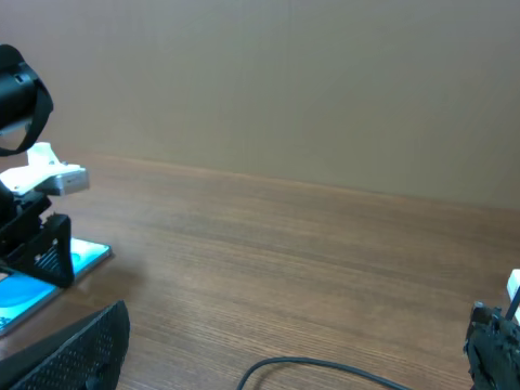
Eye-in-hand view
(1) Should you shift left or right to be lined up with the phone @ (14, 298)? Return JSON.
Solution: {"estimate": "left"}
